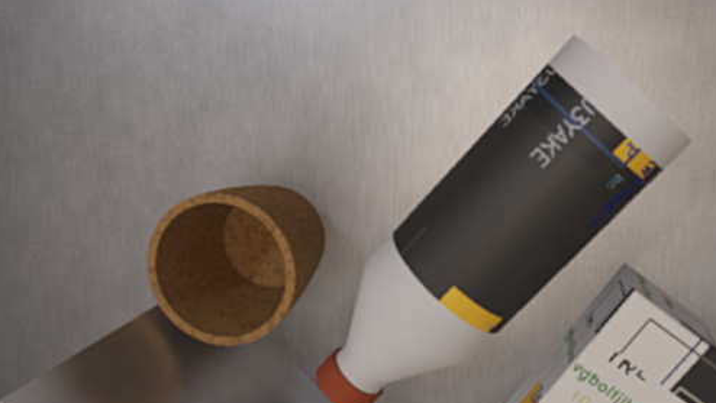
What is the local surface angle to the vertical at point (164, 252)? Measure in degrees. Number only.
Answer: 2
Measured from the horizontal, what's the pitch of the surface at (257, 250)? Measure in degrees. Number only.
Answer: 0
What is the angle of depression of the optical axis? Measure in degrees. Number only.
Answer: 73
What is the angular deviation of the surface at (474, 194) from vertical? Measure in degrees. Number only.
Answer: 56
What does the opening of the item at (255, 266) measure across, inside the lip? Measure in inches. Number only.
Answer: 2.3
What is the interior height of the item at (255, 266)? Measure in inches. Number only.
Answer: 2.3
